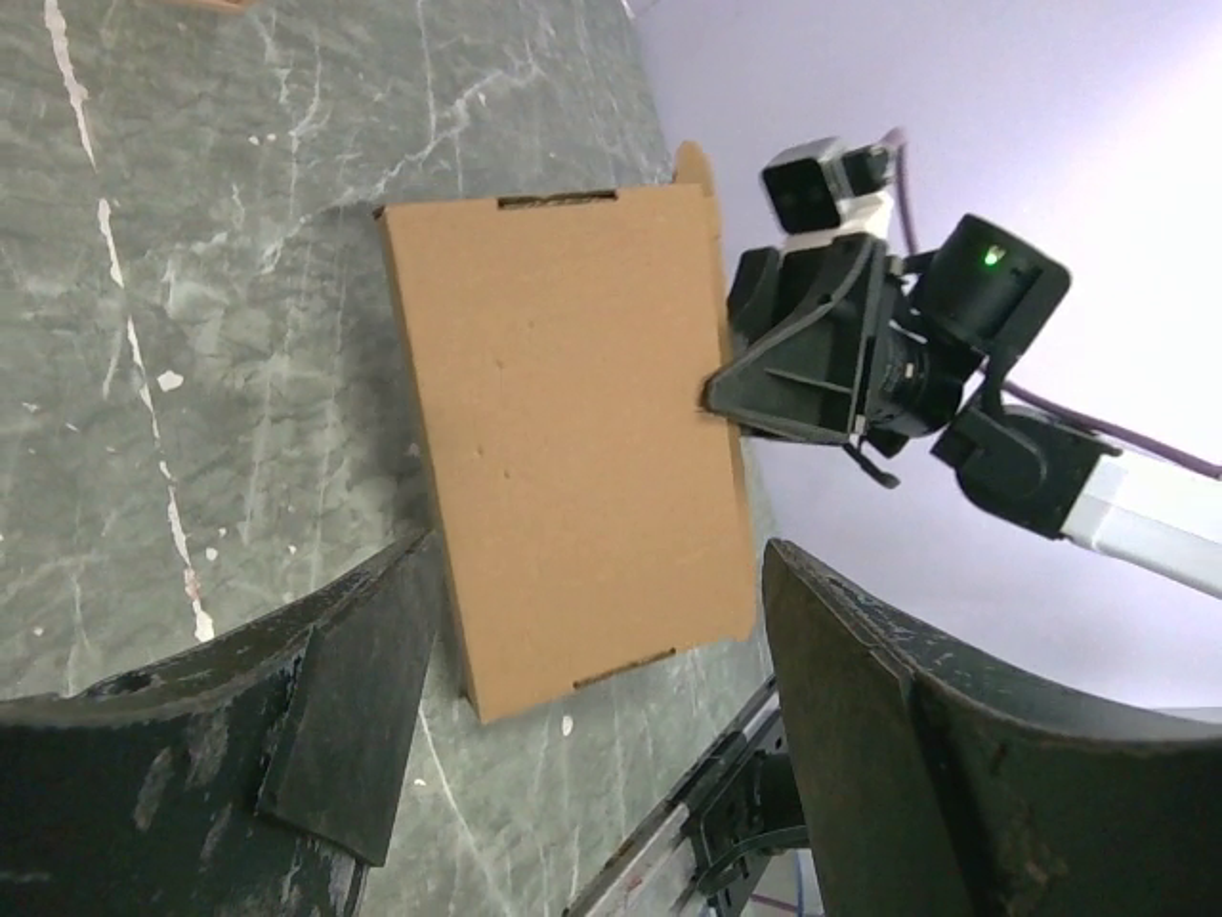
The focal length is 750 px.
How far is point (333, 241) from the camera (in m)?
0.33
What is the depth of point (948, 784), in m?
0.07
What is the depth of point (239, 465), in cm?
26.4
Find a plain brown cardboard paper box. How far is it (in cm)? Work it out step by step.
Location: (562, 319)
Opposite edges: (545, 200), (632, 665)
Span in the image = sqrt((632 - 545)**2 + (665 - 200)**2) = 473 px
True span ~ 19.6 cm
Depth = focal length * true span / span in the image = 750 * 19.6 / 473 = 31.1 cm
